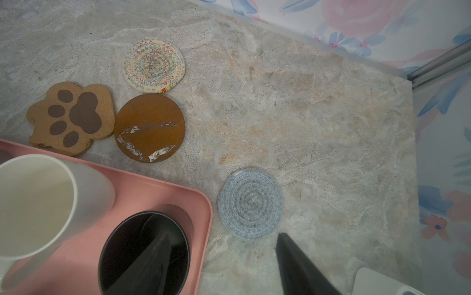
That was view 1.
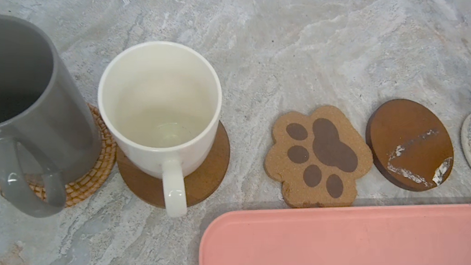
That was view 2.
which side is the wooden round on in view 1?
left
